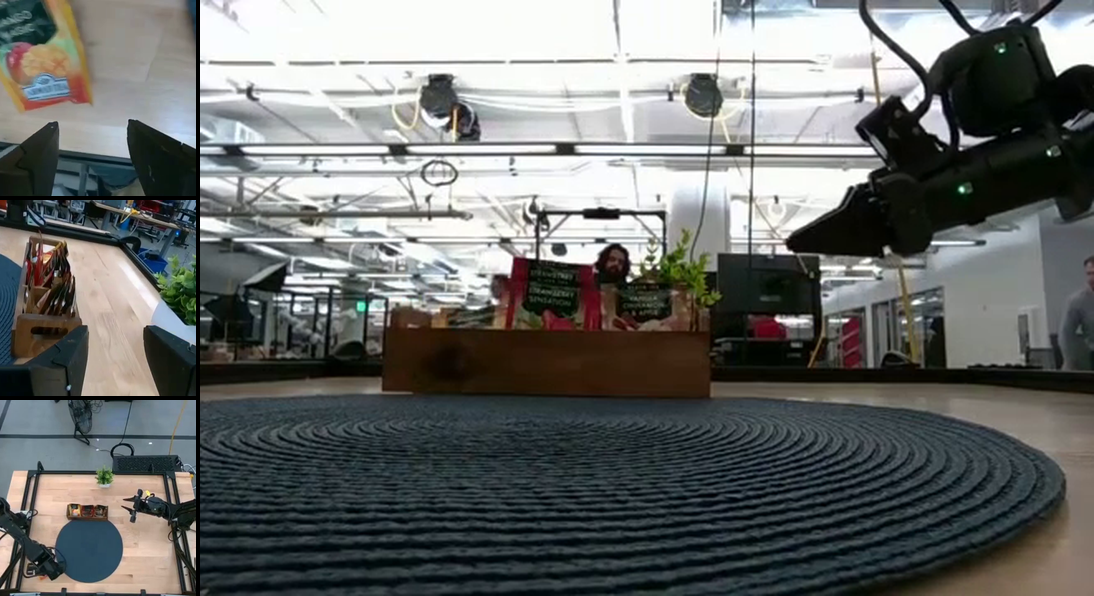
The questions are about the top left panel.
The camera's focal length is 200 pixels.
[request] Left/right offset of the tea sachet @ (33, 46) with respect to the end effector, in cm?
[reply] From here, 3.2 cm to the left.
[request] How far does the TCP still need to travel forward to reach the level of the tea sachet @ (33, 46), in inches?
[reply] Still 0.7 in.
